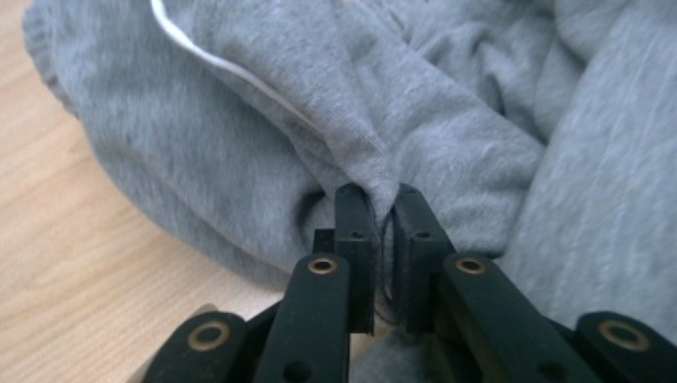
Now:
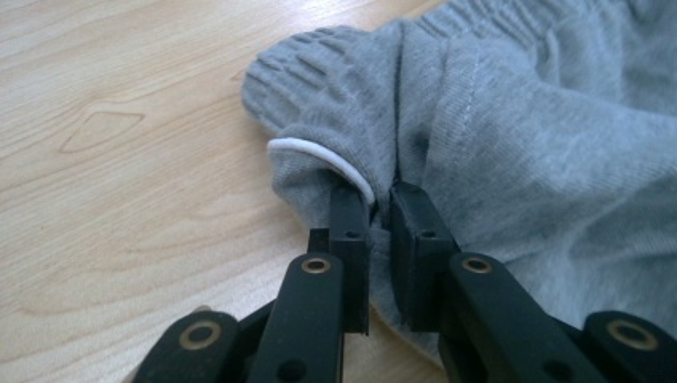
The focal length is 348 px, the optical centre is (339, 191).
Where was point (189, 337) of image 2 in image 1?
on the gripper
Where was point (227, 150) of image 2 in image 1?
[62, 220]
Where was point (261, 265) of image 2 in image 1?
[86, 320]
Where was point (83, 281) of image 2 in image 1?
out of view
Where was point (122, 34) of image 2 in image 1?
out of view
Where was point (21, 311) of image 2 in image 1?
out of view
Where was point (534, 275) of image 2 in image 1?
hidden
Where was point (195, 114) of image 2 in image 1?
[35, 191]
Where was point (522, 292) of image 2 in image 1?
on the gripper
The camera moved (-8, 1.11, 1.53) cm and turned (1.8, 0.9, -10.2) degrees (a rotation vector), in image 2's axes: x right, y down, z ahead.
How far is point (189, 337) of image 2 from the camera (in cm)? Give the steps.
Same point in image 1: it moves with the camera, so can't triangulate
Depth by eye ~ 5.7 cm
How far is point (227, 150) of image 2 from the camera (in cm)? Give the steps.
Same point in image 1: (62, 220)
Lens distortion: small
With the camera's turn undone = (62, 220) rotated by (-1.8, -0.9, 10.2) degrees = (51, 181)
Shift in x = 51 - 227 = -176 px
Pixels from centre = 51 - 339 = -288 px
Depth = (focal length * move right - pixels from centre * move ahead) / shift = (348 * (-8) - (-288) * 1.53) / (-176) = (-2784 - (-440.64)) / (-176) = -2343.36 / (-176) = 13.3 cm
